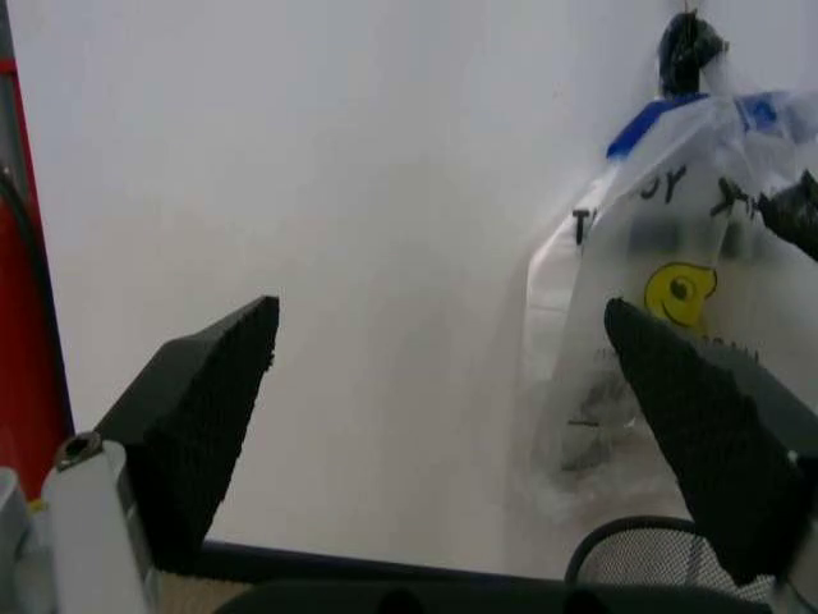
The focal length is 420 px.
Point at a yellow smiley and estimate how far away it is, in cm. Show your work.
Position in the image: (678, 291)
Opposite edges: (647, 285), (704, 300)
Size in pixels = sqrt((704 - 647)^2 + (300 - 285)^2) = 59 px
Physical size ≈ 6.5 cm
Distance = focal length * physical size / size in pixels = 420 * 6.5 / 59 = 46.3 cm
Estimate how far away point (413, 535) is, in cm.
56.7
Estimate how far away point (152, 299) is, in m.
0.553
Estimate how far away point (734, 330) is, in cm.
45.3
